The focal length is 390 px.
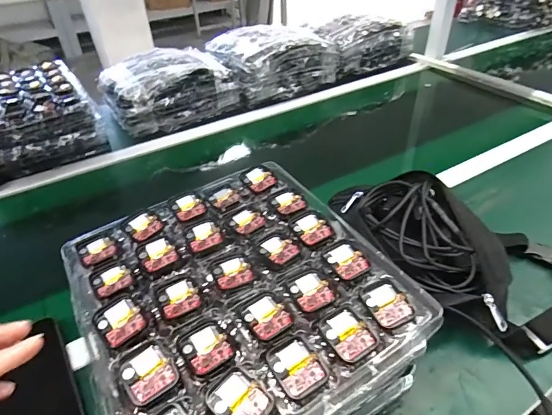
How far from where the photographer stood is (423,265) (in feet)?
1.534

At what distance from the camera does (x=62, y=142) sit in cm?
76.7

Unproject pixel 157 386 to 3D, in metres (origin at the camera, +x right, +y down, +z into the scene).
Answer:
(-0.088, 0.133, 0.286)

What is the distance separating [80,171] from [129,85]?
8.22 inches

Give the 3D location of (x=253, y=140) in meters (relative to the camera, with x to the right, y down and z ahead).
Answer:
(-0.059, -0.176, 1.013)

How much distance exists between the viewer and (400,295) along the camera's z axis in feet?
1.100

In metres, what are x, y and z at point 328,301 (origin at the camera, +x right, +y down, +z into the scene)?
(0.045, 0.082, 0.334)

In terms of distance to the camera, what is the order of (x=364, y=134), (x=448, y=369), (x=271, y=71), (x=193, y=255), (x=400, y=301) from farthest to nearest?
(x=364, y=134) → (x=271, y=71) → (x=448, y=369) → (x=193, y=255) → (x=400, y=301)

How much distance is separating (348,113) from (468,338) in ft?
2.846

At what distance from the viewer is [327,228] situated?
0.402m

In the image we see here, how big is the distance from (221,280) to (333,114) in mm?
897

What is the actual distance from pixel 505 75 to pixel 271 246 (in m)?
1.552

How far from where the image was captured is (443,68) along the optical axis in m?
1.134

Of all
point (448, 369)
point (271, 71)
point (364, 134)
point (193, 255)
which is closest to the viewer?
point (193, 255)

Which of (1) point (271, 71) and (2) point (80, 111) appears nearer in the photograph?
(2) point (80, 111)

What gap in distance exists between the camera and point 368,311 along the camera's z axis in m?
0.327

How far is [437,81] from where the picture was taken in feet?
3.876

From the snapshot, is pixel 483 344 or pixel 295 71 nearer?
pixel 483 344

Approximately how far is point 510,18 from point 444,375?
1.449 metres

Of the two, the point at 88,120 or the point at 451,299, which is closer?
the point at 451,299

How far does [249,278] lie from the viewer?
13.83 inches

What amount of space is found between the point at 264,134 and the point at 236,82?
0.521 feet

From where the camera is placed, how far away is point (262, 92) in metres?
0.960
